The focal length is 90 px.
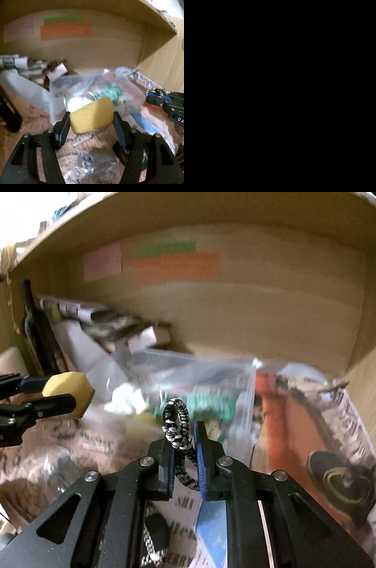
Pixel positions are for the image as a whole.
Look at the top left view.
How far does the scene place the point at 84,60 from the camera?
36.9 centimetres

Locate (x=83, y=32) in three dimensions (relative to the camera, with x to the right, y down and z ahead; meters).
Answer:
(-0.035, -0.236, 0.290)

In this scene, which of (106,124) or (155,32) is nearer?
(106,124)

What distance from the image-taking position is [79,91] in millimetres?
325

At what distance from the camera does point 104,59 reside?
15.81 inches

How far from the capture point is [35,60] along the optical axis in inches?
10.28

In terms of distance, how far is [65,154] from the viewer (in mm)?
153

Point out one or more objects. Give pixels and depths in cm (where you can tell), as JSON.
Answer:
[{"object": "yellow sponge", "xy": [92, 115], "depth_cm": 10.5}, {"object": "clear plastic bag", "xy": [99, 87]}]

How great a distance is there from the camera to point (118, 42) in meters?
0.365

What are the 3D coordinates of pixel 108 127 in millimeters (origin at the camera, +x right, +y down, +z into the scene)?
(44, 95, 219)

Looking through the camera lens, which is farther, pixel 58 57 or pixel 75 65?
pixel 75 65

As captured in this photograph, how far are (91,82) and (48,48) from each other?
227 millimetres

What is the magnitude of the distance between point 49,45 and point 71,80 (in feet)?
0.566

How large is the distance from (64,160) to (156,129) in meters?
0.275

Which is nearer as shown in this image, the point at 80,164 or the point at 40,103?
the point at 80,164

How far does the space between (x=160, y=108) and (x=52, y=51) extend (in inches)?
19.60

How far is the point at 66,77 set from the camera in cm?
26.8

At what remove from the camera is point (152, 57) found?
361 mm
